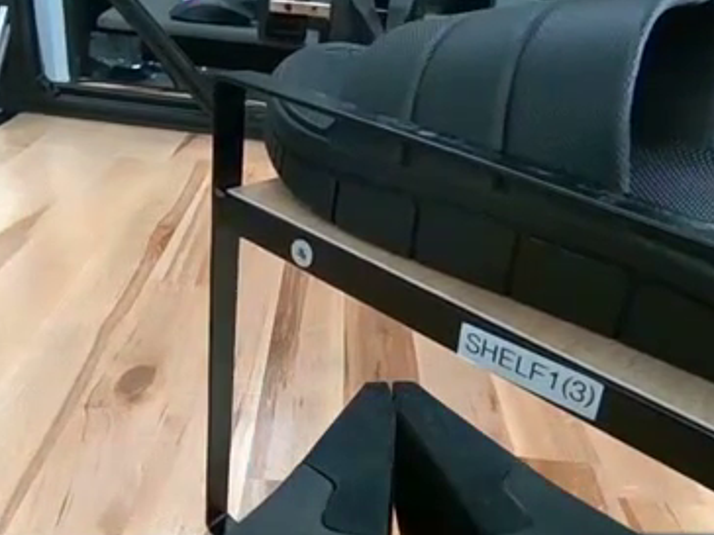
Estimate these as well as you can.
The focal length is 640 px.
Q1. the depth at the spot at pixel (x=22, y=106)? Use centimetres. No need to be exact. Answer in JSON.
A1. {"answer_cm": 70}

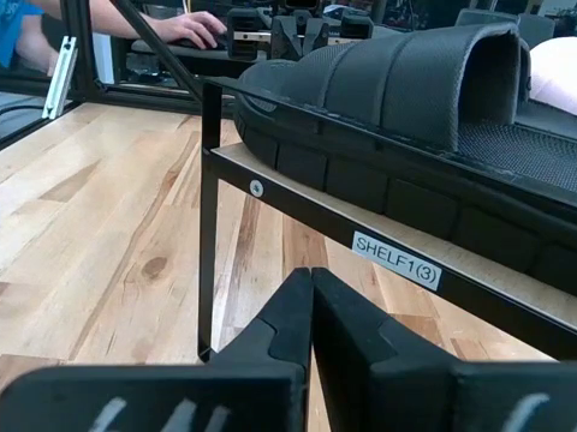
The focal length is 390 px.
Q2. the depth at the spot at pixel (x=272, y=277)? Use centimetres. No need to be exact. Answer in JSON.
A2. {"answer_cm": 34}

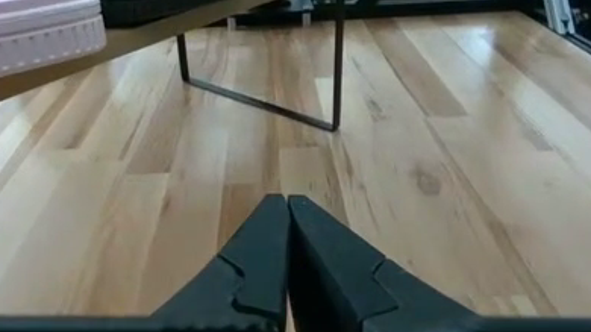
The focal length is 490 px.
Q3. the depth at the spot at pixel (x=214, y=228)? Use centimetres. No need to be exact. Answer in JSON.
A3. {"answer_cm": 34}

